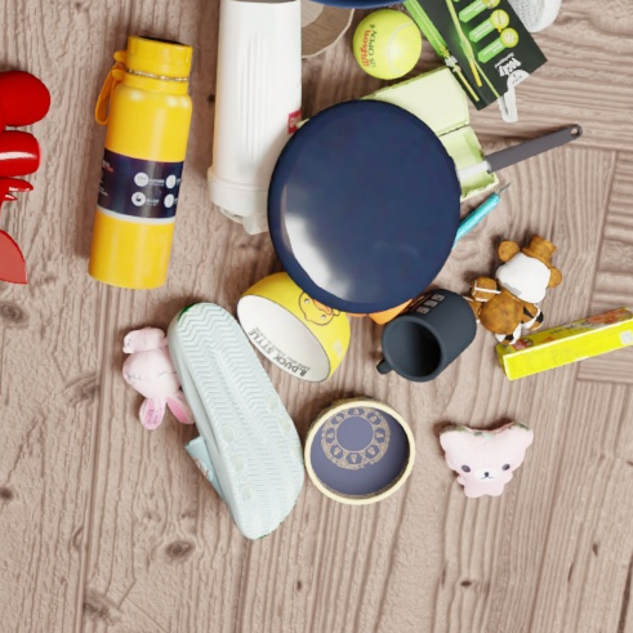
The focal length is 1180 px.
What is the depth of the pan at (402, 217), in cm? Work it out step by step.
Opposite edges: (276, 253), (581, 128)
Real span parallel to the image plane ≈ 31.4 cm
Span in the image = sqrt((581 - 276)^2 + (253 - 128)^2) = 330 px
Distance = focal length * real span / span in the image = 1180 * 31.4 / 330 = 112.3 cm
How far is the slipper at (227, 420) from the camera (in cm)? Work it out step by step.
Opposite edges: (175, 316), (285, 519)
Real span parallel to the image plane ≈ 23.3 cm
Span in the image = sqrt((285 - 175)^2 + (519 - 316)^2) = 231 px
Distance = focal length * real span / span in the image = 1180 * 23.3 / 231 = 119.0 cm
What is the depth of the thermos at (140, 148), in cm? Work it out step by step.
Opposite edges: (154, 39), (118, 286)
Real span parallel to the image plane ≈ 23.8 cm
Span in the image = sqrt((154 - 118)^2 + (286 - 39)^2) = 250 px
Distance = focal length * real span / span in the image = 1180 * 23.8 / 250 = 112.3 cm
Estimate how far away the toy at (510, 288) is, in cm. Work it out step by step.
Opposite edges: (549, 240), (488, 330)
Real span parallel to the image plane ≈ 11.1 cm
Span in the image = sqrt((549 - 488)^2 + (330 - 240)^2) = 109 px
Distance = focal length * real span / span in the image = 1180 * 11.1 / 109 = 120.2 cm
